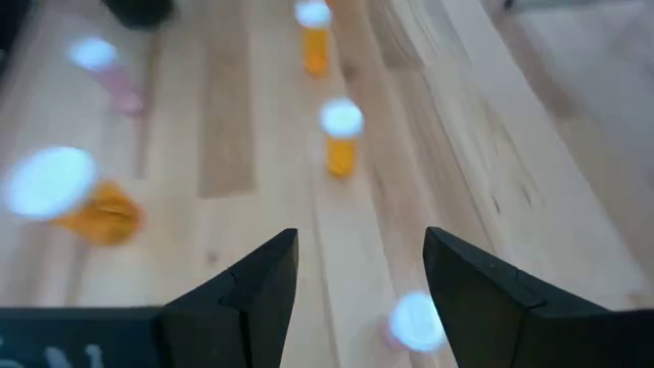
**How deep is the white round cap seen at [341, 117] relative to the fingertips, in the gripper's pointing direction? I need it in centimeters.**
12.3

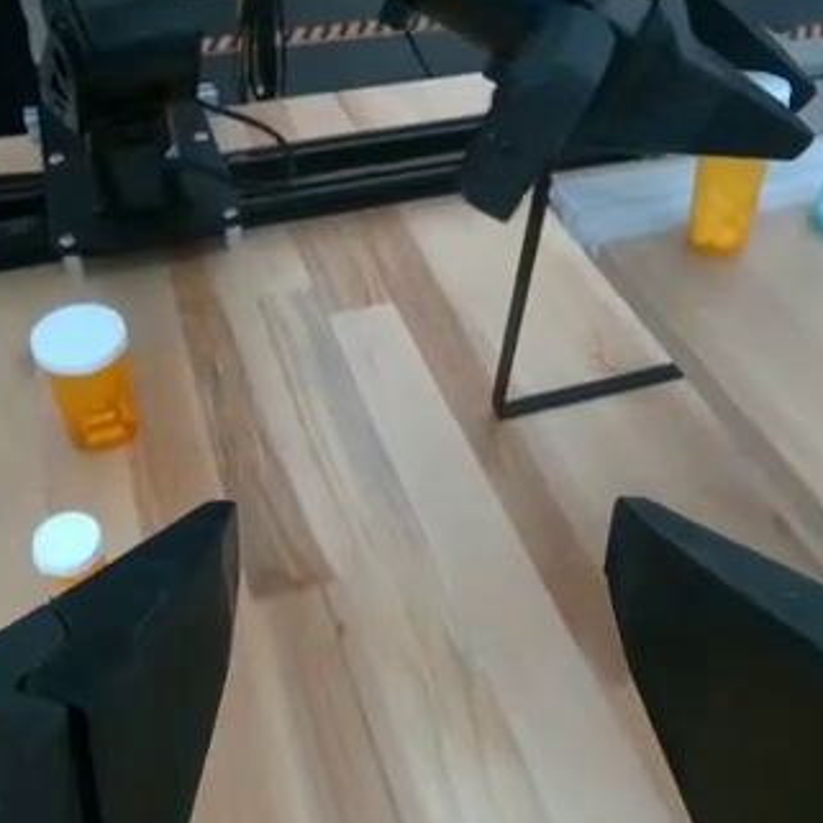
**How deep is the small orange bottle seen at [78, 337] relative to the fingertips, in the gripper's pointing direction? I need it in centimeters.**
29.4

